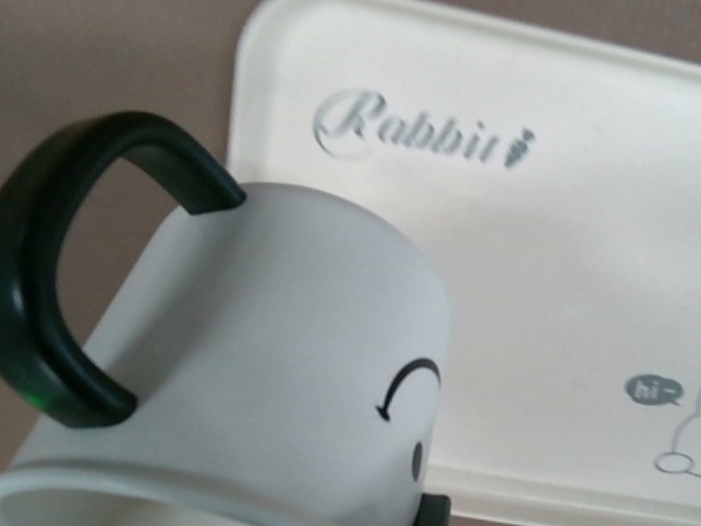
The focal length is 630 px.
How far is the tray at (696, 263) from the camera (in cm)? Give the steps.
Physical size ≈ 22.1 cm
Edge pixels: (511, 521), (623, 49)
Apparent size = √((623 − 511)² + (521 − 49)²) = 485 px
Depth = focal length × physical size ÷ apparent size = 630 × 22.1 ÷ 485 = 28.7 cm
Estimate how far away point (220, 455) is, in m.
0.118
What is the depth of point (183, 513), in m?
0.176
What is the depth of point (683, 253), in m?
0.273
